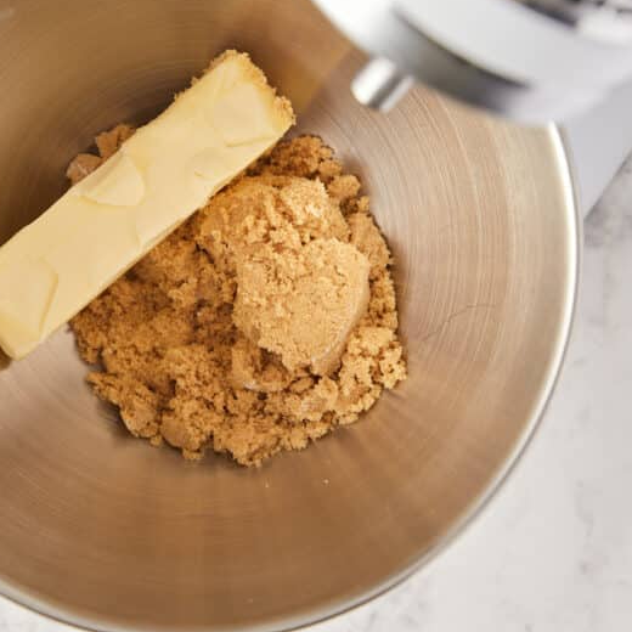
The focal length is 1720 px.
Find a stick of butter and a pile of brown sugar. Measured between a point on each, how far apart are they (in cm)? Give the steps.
Stick of butter: at (128, 206), depth ≈ 53.9 cm
Pile of brown sugar: at (249, 314), depth ≈ 53.9 cm
Difference across the image ≈ 5.1 cm
Depth difference = 53.9 - 53.9 = 0.0 cm
Total distance = sqrt(difference across the image^2 + depth difference^2) = sqrt(5.1^2 + 0.0^2) = 5.1 cm
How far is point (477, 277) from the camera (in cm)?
54.8
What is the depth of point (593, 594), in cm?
63.2
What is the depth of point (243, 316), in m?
0.542
